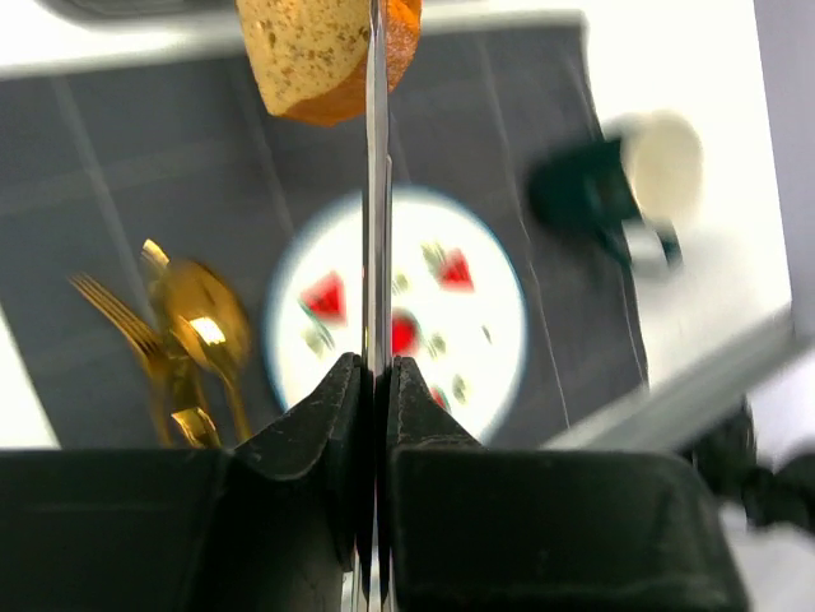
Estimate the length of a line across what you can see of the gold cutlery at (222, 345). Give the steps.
True size: about 3.7 cm
Opposite edges: (195, 361), (249, 330)
Size in pixels = sqrt((249 - 195)^2 + (361 - 330)^2) = 62 px
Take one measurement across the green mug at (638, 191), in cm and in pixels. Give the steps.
True size: about 12.7 cm
Opposite edges: (529, 191), (698, 191)
Size in pixels = 698 - 529 = 169 px
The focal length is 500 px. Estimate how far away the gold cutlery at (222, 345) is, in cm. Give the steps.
Depth = focal length * true size / size in pixels = 500 * 3.7 / 62 = 29.8 cm
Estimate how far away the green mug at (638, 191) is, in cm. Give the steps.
Depth = focal length * true size / size in pixels = 500 * 12.7 / 169 = 37.6 cm
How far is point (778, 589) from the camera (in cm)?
61.5
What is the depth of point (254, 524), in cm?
4.7
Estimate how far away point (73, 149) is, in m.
0.278
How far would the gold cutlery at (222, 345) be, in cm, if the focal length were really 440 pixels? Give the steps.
Depth = focal length * true size / size in pixels = 440 * 3.7 / 62 = 26.3 cm
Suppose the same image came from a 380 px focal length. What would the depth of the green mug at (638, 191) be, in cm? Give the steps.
Depth = focal length * true size / size in pixels = 380 * 12.7 / 169 = 28.6 cm
